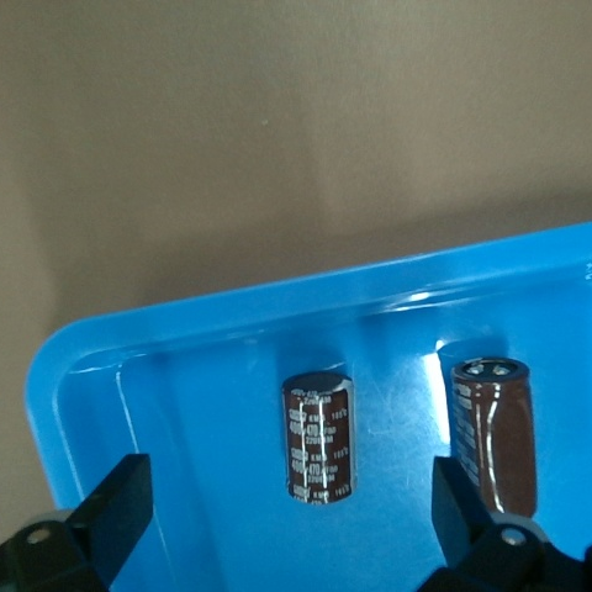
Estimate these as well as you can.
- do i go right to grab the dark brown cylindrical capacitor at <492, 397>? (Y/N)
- Y.
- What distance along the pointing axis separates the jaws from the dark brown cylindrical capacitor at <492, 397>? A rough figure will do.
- 2 centimeters.
